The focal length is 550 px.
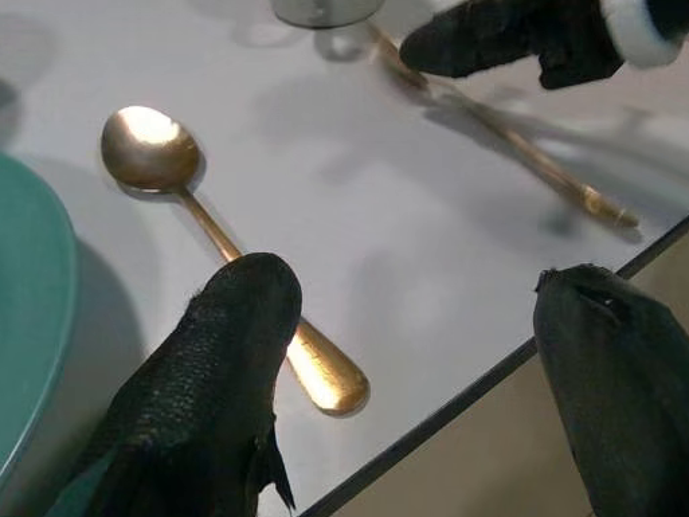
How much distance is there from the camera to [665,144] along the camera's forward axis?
26.6 cm

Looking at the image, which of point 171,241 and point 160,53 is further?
point 160,53

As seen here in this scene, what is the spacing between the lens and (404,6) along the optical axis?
1.220ft

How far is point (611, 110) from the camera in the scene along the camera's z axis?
0.284 m

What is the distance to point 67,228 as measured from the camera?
0.193 metres

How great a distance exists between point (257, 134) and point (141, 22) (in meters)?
0.163

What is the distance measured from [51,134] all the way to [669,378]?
31.1cm

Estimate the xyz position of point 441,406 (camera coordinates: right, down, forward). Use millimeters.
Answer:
(33, 50, 186)

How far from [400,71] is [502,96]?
0.061 m

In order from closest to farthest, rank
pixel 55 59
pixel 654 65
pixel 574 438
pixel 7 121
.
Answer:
pixel 574 438
pixel 654 65
pixel 7 121
pixel 55 59

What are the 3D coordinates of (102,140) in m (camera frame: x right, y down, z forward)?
(-0.117, -0.057, 0.269)

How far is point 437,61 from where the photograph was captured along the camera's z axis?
0.827 feet

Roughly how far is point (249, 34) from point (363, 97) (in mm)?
105

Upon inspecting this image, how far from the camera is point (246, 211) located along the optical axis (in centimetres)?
24.8

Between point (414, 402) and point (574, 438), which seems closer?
point (574, 438)

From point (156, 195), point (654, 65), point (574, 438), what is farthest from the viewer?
point (156, 195)

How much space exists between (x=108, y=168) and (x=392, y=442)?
0.178 m

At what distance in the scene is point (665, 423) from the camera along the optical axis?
61 mm

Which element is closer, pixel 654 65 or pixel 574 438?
pixel 574 438

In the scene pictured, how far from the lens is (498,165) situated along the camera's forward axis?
0.854 ft

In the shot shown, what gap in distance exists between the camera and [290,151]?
0.901 feet

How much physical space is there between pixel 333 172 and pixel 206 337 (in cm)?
19.7

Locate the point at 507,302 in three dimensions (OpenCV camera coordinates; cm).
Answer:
(6.3, 1.7, 21.0)
